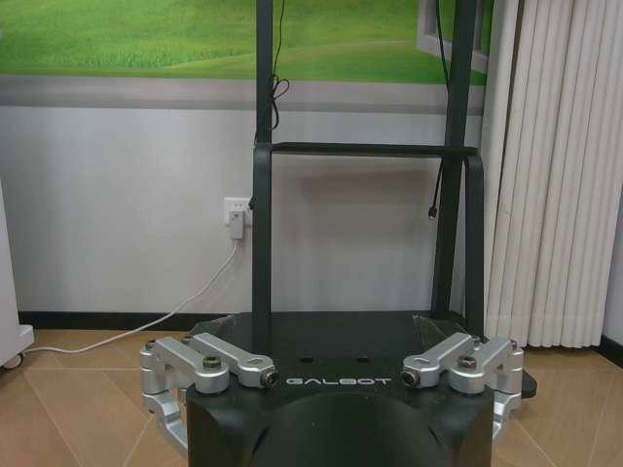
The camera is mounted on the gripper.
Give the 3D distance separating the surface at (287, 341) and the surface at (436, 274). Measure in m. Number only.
0.480
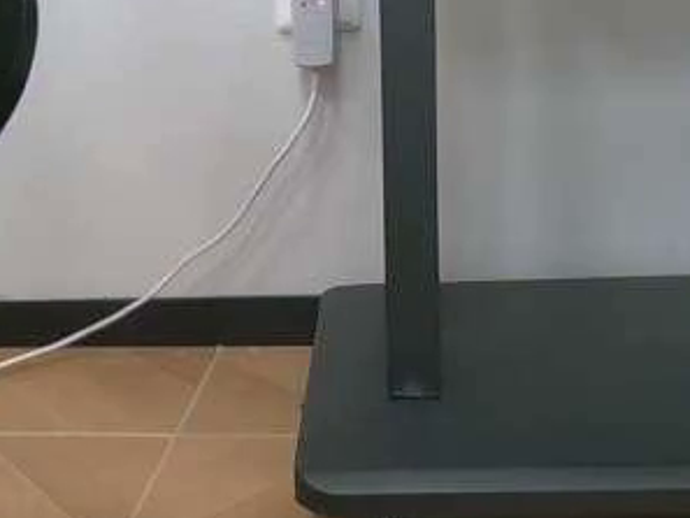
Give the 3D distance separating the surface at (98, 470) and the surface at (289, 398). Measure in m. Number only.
0.218
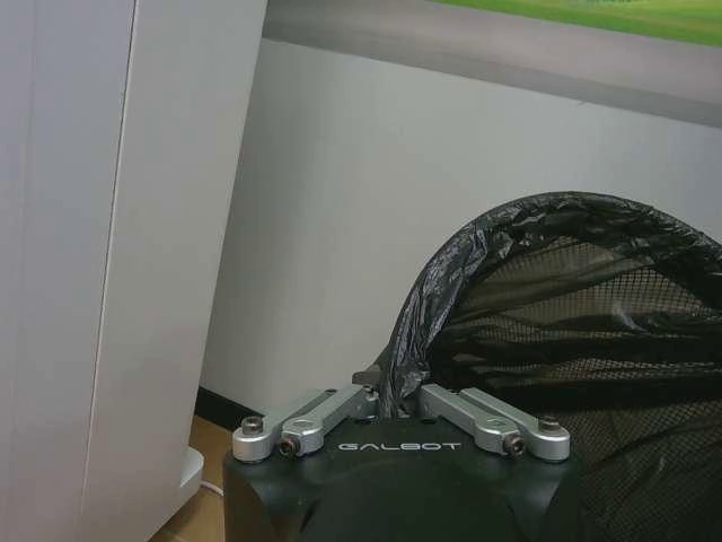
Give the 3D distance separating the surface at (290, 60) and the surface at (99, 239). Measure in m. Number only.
0.476
